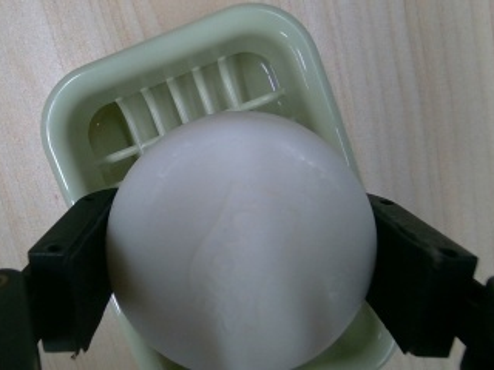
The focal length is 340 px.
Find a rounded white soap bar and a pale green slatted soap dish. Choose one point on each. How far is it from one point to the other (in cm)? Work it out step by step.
Rounded white soap bar: pixel (241, 252), depth ≈ 6.9 cm
Pale green slatted soap dish: pixel (131, 105), depth ≈ 11.2 cm
Gap across the image ≈ 5.1 cm
Depth gap = 11.2 - 6.9 = 4.3 cm
Straight-line distance = √(gap across the image² + depth gap²) = √(5.1² + 4.3²) = 6.7 cm
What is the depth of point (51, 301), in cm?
6.6
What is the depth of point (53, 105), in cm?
9.5
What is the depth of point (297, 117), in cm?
10.3
